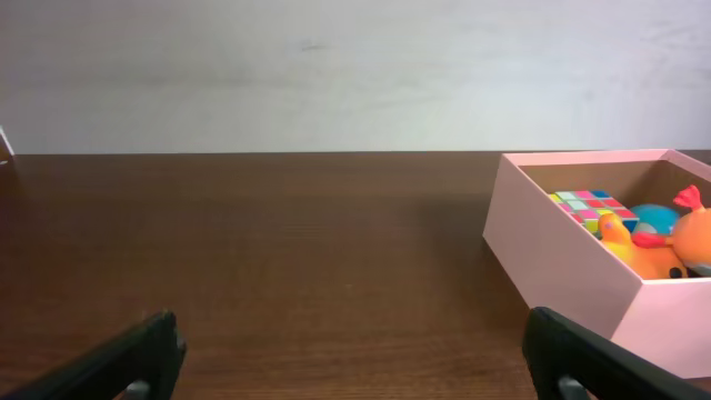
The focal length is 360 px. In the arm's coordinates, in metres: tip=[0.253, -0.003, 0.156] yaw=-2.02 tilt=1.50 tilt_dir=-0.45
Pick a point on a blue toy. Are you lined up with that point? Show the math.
Blue toy: pixel (658, 216)
Spot straight below the gripper: below the picture
Error right in the picture ≈ 0.296 m
Error up in the picture ≈ 0.227 m
Picture right, in the arm's axes = (cos(yaw), sin(yaw)) = (cos(-2.02), sin(-2.02)) = (-0.434, -0.901)
Picture up, in the arm's axes = (-sin(yaw), cos(yaw)) = (0.901, -0.434)
Move = error right · picture right + error up · picture up = 0.296 · (-0.434, -0.901) + 0.227 · (0.901, -0.434) = (0.076, -0.365) m
Target = tip + move = (0.253, -0.003) + (0.076, -0.365) = (0.329, -0.368) m
Length of the move = √(0.076² + (-0.365)²) = 0.373 m
Lined up (within 0.02 m)? 0.373 ≥ 0.02, so no
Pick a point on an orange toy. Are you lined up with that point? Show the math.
Orange toy: pixel (656, 262)
Spot straight below the gripper: below the picture
Error right in the picture ≈ 0.242 m
Error up in the picture ≈ 0.157 m
Picture right, in the arm's axes = (cos(yaw), sin(yaw)) = (cos(-2.02), sin(-2.02)) = (-0.434, -0.901)
Picture up, in the arm's axes = (-sin(yaw), cos(yaw)) = (0.901, -0.434)
Move = error right · picture right + error up · picture up = 0.242 · (-0.434, -0.901) + 0.157 · (0.901, -0.434) = (0.036, -0.286) m
Target = tip + move = (0.253, -0.003) + (0.036, -0.286) = (0.289, -0.289) m
Length of the move = √(0.036² + (-0.286)²) = 0.288 m
Lined up (within 0.02 m)? 0.288 ≥ 0.02, so no
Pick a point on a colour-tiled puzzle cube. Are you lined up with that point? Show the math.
Colour-tiled puzzle cube: pixel (586, 205)
Spot straight below the gripper: below the picture
Error right in the picture ≈ 0.237 m
Error up in the picture ≈ 0.248 m
Picture right, in the arm's axes = (cos(yaw), sin(yaw)) = (cos(-2.02), sin(-2.02)) = (-0.434, -0.901)
Picture up, in the arm's axes = (-sin(yaw), cos(yaw)) = (0.901, -0.434)
Move = error right · picture right + error up · picture up = 0.237 · (-0.434, -0.901) + 0.248 · (0.901, -0.434) = (0.121, -0.321) m
Target = tip + move = (0.253, -0.003) + (0.121, -0.321) = (0.374, -0.324) m
Length of the move = √(0.121² + (-0.321)²) = 0.343 m
Lined up (within 0.02 m)? 0.343 ≥ 0.02, so no
